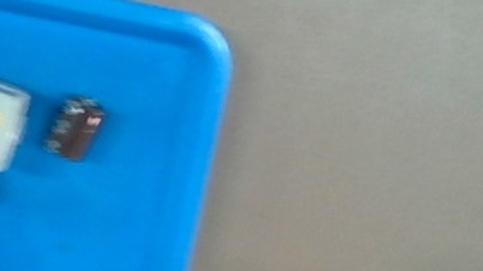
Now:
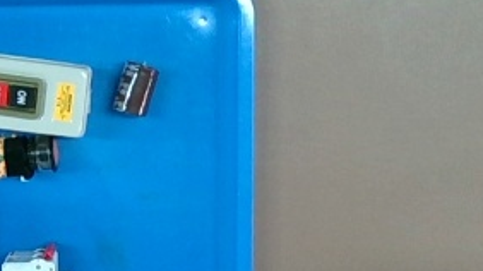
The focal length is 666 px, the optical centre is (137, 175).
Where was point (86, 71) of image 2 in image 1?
[20, 98]
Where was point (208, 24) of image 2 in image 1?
[177, 71]
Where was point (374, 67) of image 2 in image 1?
[356, 160]
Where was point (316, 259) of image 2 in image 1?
out of view
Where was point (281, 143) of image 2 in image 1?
[232, 222]
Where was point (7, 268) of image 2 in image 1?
out of view
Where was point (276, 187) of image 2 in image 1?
[216, 269]
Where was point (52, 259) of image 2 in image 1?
out of view
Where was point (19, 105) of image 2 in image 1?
out of view
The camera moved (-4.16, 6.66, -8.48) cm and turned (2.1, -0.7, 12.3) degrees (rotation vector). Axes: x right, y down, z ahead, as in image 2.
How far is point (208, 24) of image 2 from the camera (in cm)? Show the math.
Same point in image 1: (177, 71)
Lens distortion: small
Corrected for the turn = (177, 71) rotated by (-2.1, 0.7, -12.3) degrees = (165, 89)
Shift in y = 89 − 24 = 65 px
Pixels from centre = 89 − 175 = -86 px
Depth = (focal length × move down − pixels from centre × move ahead) / shift = (666 × 6.66 − (-86) × (-8.48)) / 65 = (4435.56 − 729.28) / 65 = 3706.28 / 65 = 57.0 cm
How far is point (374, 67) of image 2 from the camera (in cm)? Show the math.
Same point in image 1: (356, 160)
Lens distortion: small
Corrected for the turn = (356, 160) rotated by (-2.1, 0.7, -12.3) degrees = (359, 137)
Shift in y = 137 − 67 = 70 px
Pixels from centre = 137 − 175 = -38 px
Depth = (focal length × move down − pixels from centre × move ahead) / shift = (666 × 6.66 − (-38) × (-8.48)) / 70 = (4435.56 − 322.24) / 70 = 4113.32 / 70 = 58.8 cm
